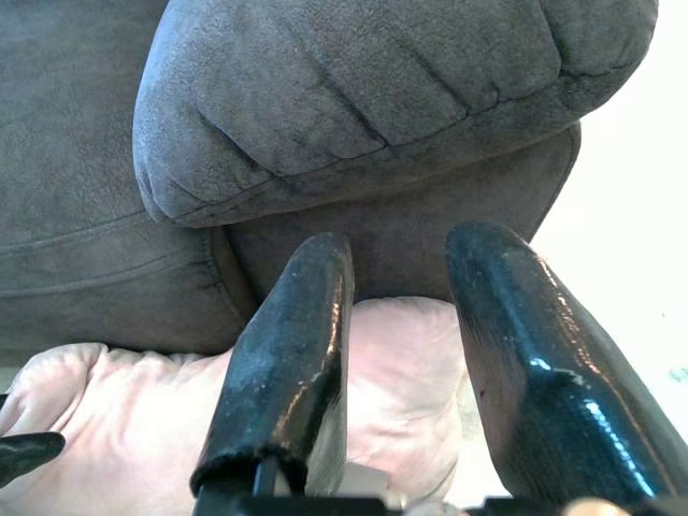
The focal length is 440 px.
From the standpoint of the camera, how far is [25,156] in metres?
0.30

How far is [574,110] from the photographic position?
0.600 ft

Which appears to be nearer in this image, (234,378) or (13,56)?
(234,378)

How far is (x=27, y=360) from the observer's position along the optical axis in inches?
14.98

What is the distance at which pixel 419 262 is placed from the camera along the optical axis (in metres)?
0.32

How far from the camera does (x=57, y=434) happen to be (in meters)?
0.29

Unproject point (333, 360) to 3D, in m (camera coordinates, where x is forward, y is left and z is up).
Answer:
(0.058, 0.001, -0.015)

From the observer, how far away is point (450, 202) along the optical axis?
0.27m

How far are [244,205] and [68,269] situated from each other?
0.17 metres

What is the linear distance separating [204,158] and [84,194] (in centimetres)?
14.5

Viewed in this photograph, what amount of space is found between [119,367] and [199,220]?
200mm

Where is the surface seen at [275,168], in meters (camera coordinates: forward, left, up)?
(0.192, 0.031, 0.035)

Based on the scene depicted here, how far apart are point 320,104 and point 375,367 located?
226mm

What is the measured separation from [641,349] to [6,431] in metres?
0.75

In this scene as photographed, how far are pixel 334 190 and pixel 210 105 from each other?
0.217ft

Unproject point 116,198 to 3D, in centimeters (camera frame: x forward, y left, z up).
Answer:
(28.6, 15.2, 3.3)

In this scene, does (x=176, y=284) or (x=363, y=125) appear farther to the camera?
(x=176, y=284)

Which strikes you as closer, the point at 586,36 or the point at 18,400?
the point at 586,36

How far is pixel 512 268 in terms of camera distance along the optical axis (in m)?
0.07

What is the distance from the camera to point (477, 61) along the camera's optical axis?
0.16 meters

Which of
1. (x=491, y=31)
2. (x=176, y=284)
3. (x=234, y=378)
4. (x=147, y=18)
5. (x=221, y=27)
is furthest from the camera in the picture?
(x=147, y=18)

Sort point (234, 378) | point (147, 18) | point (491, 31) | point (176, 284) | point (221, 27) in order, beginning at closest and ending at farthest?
point (234, 378)
point (491, 31)
point (221, 27)
point (176, 284)
point (147, 18)

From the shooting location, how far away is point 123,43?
0.34 m
